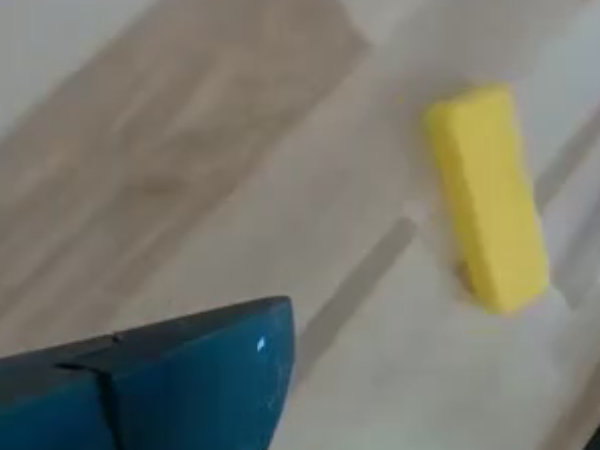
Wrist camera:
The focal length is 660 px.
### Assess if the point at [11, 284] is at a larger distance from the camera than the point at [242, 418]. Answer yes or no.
Yes.

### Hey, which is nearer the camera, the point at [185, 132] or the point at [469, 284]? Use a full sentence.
When the point at [185, 132] and the point at [469, 284] are compared by distance to the camera, the closer is the point at [185, 132].

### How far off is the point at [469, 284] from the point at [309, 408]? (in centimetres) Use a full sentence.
Going straight from the point at [309, 408] to the point at [469, 284] covers 6.7cm.

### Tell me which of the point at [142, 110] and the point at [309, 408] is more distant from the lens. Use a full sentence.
When the point at [142, 110] and the point at [309, 408] are compared by camera distance, the farther is the point at [309, 408].

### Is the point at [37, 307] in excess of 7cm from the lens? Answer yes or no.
Yes.

